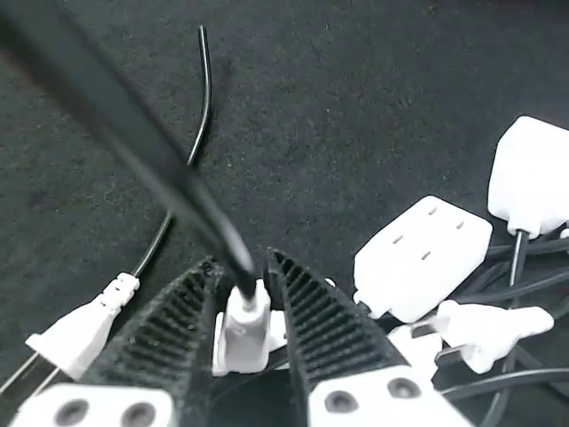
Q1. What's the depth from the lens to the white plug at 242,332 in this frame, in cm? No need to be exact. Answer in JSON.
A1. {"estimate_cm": 11}

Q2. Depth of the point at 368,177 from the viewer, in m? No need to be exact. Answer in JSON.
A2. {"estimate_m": 0.18}

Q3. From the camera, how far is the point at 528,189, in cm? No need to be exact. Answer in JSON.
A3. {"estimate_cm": 17}

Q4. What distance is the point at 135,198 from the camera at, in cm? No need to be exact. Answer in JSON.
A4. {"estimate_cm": 17}

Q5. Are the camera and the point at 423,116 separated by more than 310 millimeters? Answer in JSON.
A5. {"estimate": false}

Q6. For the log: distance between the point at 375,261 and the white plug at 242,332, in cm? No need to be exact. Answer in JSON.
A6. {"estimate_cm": 6}

